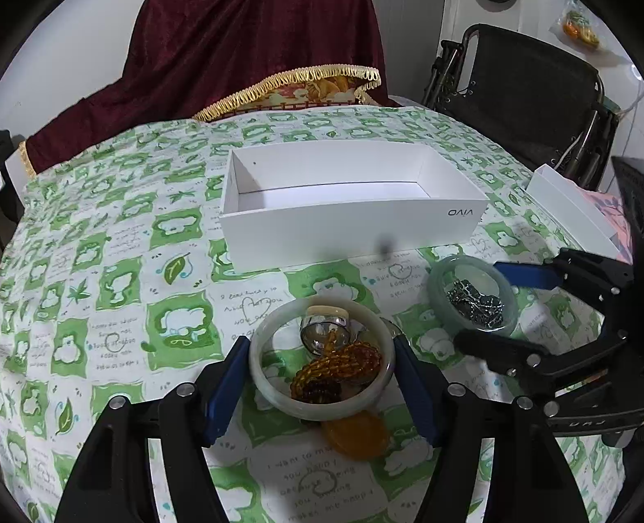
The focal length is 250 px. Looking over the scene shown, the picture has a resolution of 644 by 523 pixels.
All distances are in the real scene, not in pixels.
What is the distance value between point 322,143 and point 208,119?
12.15 inches

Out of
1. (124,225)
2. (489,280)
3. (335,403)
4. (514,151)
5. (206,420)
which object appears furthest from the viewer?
(514,151)

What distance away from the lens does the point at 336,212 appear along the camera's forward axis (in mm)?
137

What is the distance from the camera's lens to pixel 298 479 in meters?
0.08

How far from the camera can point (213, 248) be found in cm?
16.4

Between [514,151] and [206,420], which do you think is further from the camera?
[514,151]

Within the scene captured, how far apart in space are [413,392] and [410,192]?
7.82 inches

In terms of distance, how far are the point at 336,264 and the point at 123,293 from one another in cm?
14.7

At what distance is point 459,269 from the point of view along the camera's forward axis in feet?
0.52

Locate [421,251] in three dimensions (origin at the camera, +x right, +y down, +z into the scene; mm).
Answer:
(73, -8, 177)

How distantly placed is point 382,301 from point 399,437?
7.8 cm

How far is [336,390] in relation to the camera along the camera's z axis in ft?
0.32

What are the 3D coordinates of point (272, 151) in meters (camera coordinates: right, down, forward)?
(-0.040, -0.091, 0.191)

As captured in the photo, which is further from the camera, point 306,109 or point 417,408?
point 306,109

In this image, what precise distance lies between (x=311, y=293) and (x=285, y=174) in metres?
0.12

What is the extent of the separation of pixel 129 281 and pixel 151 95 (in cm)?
33.3

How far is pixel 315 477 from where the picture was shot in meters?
0.08

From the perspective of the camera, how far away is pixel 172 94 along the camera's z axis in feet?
0.94

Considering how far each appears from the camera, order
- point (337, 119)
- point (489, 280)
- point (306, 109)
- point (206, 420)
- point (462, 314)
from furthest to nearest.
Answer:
1. point (306, 109)
2. point (337, 119)
3. point (489, 280)
4. point (462, 314)
5. point (206, 420)

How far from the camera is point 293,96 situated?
0.41m

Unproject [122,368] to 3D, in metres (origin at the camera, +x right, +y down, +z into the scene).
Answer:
(-0.113, 0.058, 0.099)

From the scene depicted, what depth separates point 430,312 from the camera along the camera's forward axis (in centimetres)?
14.2
